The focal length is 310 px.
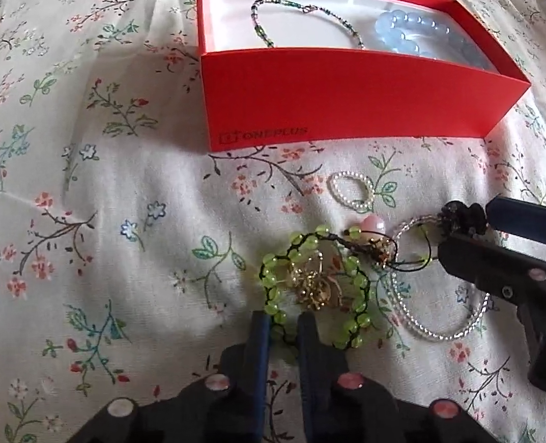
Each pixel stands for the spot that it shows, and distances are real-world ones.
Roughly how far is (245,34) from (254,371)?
5.29 inches

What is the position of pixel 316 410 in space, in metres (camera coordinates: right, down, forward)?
(0.011, 0.048, 0.069)

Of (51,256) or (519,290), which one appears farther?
(51,256)

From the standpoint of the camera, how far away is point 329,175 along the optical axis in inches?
5.65

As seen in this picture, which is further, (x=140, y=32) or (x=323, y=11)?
(x=140, y=32)

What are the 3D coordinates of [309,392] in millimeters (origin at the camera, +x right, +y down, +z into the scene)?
(10, 46, 75)

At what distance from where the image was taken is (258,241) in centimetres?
13.0

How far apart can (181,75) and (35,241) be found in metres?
0.119

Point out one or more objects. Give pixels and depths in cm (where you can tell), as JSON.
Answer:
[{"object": "clear bead bracelet", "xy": [436, 300]}, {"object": "small pearl ring", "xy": [350, 188]}, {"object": "red box", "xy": [346, 96], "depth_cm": 12.6}, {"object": "bedspread", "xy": [40, 229], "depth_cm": 11.6}, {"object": "green bead bracelet", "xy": [360, 282]}]

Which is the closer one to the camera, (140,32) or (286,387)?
(286,387)

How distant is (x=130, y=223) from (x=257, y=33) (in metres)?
0.100

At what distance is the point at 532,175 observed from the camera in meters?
0.161

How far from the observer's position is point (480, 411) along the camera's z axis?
104 mm

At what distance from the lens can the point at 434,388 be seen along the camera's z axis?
10.9 centimetres

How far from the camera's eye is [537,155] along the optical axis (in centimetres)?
16.9

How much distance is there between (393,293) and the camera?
128 mm

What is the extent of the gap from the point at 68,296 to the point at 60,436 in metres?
0.063

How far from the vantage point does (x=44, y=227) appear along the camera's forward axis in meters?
0.117
